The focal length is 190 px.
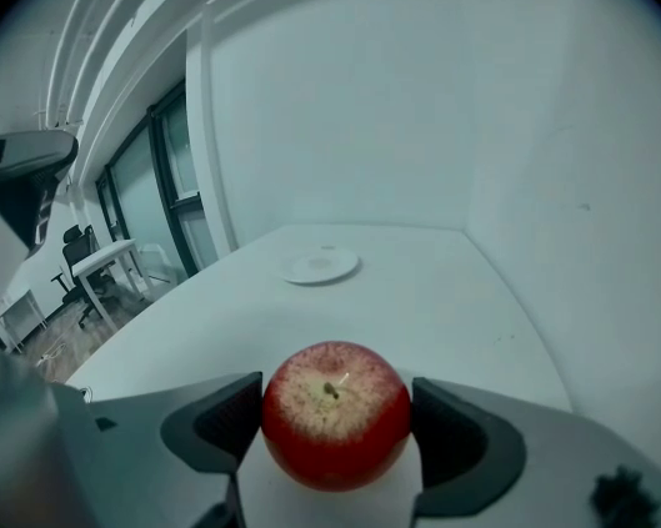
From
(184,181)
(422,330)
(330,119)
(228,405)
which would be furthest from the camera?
(184,181)

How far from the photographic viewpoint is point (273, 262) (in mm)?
389

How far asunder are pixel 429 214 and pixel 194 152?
958 mm

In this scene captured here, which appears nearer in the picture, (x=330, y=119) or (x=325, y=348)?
(x=325, y=348)

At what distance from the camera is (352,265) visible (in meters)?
0.322

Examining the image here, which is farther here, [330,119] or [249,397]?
[330,119]

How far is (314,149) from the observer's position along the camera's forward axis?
561 mm

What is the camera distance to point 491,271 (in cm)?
27.9

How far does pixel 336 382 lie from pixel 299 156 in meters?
0.670

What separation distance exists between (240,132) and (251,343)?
77.0cm

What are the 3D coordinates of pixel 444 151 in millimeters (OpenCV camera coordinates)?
(309, -319, 438)

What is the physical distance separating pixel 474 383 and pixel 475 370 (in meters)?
0.016

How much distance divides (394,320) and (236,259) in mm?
383

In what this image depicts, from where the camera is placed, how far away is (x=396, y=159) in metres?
0.494

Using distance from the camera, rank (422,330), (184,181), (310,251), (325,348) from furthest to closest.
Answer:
(184,181)
(310,251)
(422,330)
(325,348)

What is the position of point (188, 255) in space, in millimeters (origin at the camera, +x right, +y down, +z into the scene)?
(-1303, -104, 1506)

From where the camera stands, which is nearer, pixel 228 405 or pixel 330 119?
pixel 228 405

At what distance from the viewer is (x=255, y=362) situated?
0.570 ft

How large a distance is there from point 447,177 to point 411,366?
53.1cm

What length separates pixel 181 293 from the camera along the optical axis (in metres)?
0.307

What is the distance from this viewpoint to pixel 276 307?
0.827 ft

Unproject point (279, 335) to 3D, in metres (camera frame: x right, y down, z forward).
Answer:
(-0.060, 0.082, 0.206)

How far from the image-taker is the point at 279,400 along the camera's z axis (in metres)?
0.063
